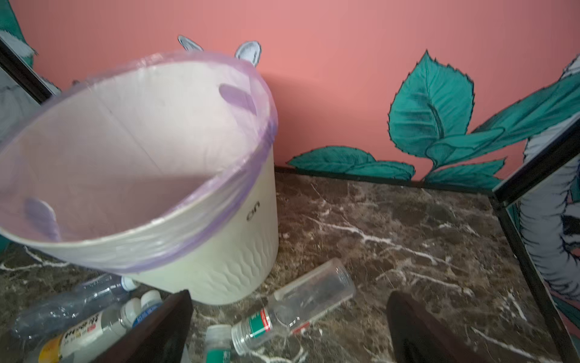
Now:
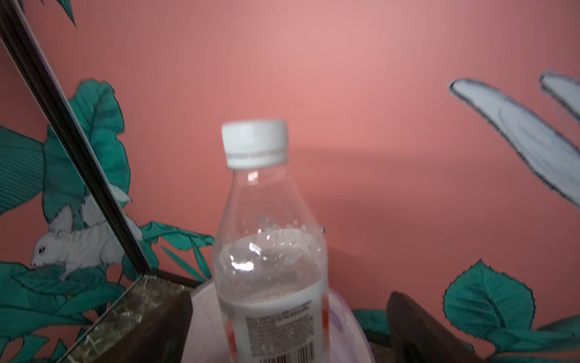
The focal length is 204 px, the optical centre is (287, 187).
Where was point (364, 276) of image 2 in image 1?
[312, 106]
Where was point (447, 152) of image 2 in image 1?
out of view
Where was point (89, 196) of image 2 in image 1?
out of view
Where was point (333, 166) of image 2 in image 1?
out of view
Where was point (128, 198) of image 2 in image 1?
[29, 49]
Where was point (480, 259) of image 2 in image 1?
[426, 51]
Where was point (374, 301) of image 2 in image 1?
[324, 137]
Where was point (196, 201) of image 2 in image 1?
[108, 35]
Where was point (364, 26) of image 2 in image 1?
out of view
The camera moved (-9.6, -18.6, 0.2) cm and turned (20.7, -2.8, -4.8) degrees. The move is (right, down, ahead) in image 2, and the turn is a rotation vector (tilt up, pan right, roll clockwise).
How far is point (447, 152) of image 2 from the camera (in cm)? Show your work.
In image 1: out of view, so can't triangulate
Depth by eye ≈ 31.4 cm
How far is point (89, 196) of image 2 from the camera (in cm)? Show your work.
In image 1: out of view, so can't triangulate
Depth by eye ≈ 55.7 cm
